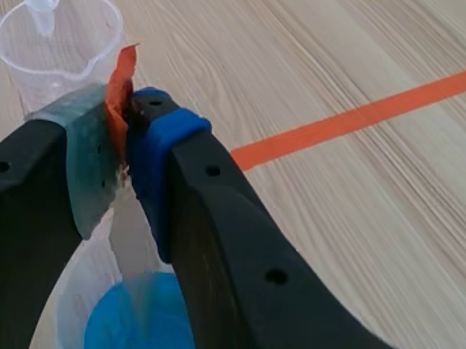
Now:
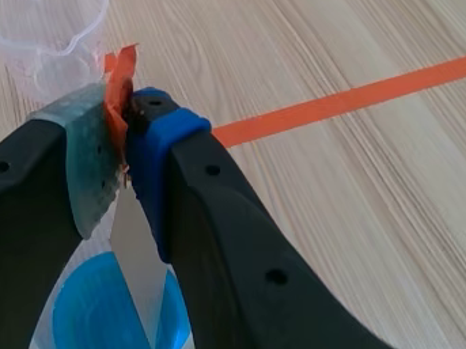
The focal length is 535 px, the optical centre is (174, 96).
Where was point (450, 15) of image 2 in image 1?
[460, 27]
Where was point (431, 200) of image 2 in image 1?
out of view
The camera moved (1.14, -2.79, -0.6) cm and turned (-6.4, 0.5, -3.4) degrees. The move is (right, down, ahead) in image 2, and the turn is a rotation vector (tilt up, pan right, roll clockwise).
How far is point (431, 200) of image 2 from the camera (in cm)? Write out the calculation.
Same point in image 1: out of view, so can't triangulate
Depth by eye ≈ 39.0 cm
